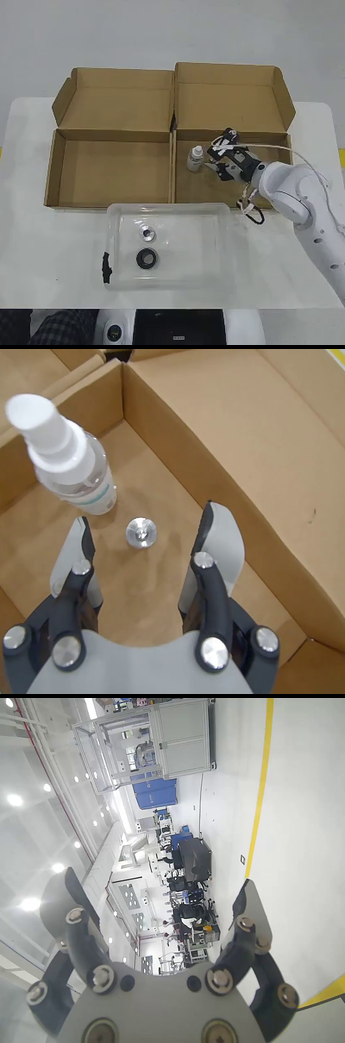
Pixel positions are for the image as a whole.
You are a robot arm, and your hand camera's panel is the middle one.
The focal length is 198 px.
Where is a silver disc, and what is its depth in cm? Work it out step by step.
Position in the image: (142, 532)
Edge pixels: (125, 533), (156, 533)
Size in the image = 156 - 125 = 31 px
Real size ≈ 3.1 cm
Depth = focal length * real size / size in the image = 198 * 3.1 / 31 = 19.8 cm
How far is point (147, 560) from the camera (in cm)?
19.7
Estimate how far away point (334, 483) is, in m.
0.189
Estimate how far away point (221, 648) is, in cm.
5.6
